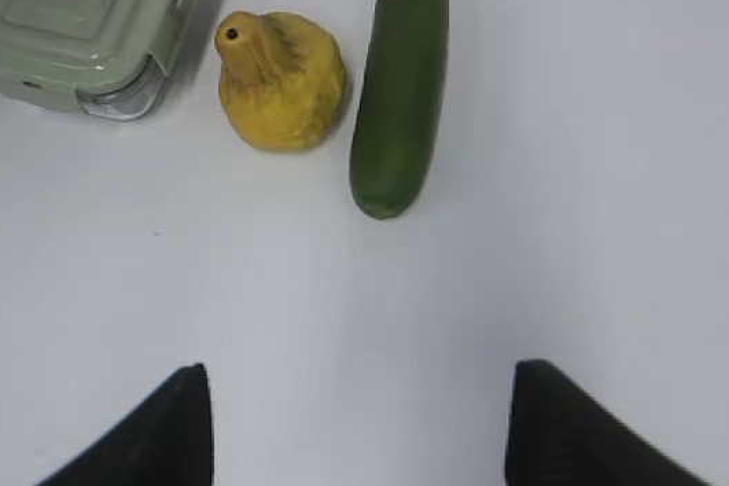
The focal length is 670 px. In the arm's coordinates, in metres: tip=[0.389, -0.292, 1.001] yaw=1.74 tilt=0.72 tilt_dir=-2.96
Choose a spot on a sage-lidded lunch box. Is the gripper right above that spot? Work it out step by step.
Sage-lidded lunch box: pixel (69, 36)
Going straight down, the gripper lands at: (355, 447)
Offset right in the image ~ -0.143 m
Offset up in the image ~ 0.199 m
Image right, in the arm's axes = (cos(yaw), sin(yaw)) = (cos(1.74), sin(1.74)) = (-0.168, 0.986)
Image up, in the arm's axes = (-sin(yaw), cos(yaw)) = (-0.986, -0.168)
Move = offset right * image right + offset up * image up = -0.143 * (-0.168, 0.986) + 0.199 * (-0.986, -0.168) = (-0.172, -0.174) m
New position = tip + move = (0.389, -0.292) + (-0.172, -0.174) = (0.217, -0.466) m
Length of the move = sqrt((-0.172)**2 + (-0.174)**2) = 0.245 m
Lined up (within 0.02 m)? 0.245 >= 0.02, so no
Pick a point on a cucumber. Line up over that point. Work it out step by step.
Cucumber: pixel (401, 95)
Going straight down, the gripper lands at: (355, 447)
Offset right in the image ~ 0.025 m
Offset up in the image ~ 0.174 m
Image right, in the arm's axes = (cos(yaw), sin(yaw)) = (cos(1.74), sin(1.74)) = (-0.168, 0.986)
Image up, in the arm's axes = (-sin(yaw), cos(yaw)) = (-0.986, -0.168)
Move = offset right * image right + offset up * image up = 0.025 * (-0.168, 0.986) + 0.174 * (-0.986, -0.168) = (-0.176, -0.005) m
New position = tip + move = (0.389, -0.292) + (-0.176, -0.005) = (0.213, -0.297) m
Length of the move = sqrt((-0.176)**2 + (-0.005)**2) = 0.176 m
Lined up already (within 0.02 m)? 0.176 >= 0.02, so no
